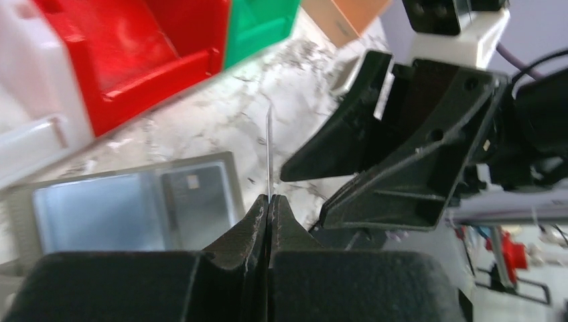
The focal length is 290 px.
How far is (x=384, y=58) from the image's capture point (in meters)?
0.21

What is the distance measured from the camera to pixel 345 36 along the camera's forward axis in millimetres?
453

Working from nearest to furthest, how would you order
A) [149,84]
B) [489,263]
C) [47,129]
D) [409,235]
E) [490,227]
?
[47,129] < [149,84] < [409,235] < [490,227] < [489,263]

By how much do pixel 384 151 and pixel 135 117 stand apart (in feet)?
0.65

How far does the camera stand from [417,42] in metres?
0.21

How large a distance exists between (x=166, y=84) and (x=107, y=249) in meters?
0.12

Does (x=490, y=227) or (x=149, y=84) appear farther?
(x=490, y=227)

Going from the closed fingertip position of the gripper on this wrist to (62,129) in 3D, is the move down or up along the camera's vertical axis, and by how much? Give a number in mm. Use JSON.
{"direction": "up", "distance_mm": 38}

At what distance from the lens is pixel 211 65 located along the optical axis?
239 millimetres

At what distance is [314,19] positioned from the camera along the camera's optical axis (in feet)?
1.43

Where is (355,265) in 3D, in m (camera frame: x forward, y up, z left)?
(0.033, -0.011, -0.008)

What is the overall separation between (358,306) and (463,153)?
0.17m

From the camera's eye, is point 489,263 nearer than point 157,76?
No

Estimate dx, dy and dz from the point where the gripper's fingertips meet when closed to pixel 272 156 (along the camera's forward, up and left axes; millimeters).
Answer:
(182, 28, 9)

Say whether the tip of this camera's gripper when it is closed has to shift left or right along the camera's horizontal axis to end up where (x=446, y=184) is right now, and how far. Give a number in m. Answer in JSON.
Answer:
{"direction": "right", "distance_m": 0.106}

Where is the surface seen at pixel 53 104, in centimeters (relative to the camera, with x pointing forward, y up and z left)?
(14.8, 3.1, 12.0)

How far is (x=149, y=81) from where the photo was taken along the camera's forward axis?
0.19 meters

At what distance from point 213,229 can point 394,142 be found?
0.16 meters

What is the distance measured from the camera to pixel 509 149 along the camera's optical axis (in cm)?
23.6

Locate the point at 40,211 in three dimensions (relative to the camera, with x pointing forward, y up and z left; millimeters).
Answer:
(174, -29, 150)

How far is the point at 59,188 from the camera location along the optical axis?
0.18m

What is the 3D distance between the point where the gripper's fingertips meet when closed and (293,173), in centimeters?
6.7

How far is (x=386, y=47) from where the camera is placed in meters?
0.64

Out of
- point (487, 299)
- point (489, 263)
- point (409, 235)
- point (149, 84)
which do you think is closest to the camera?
point (149, 84)

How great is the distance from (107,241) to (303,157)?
5.73 inches

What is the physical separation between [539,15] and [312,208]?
1.814ft

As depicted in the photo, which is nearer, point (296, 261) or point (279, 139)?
point (296, 261)
